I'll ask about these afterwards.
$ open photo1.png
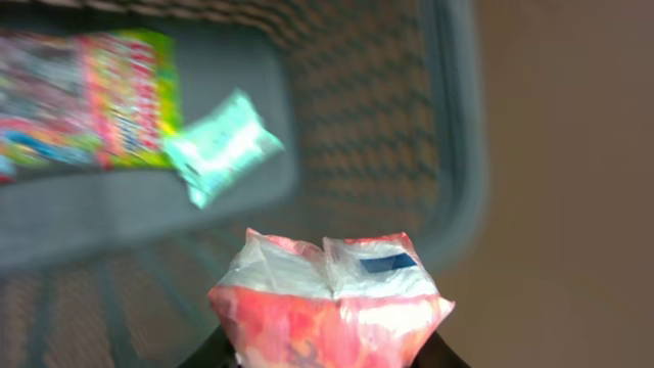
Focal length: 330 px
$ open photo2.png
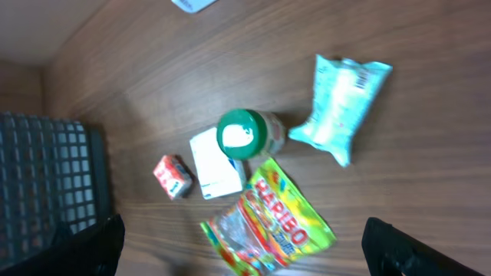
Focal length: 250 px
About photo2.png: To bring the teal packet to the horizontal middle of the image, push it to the left.
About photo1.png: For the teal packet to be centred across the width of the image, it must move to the right.
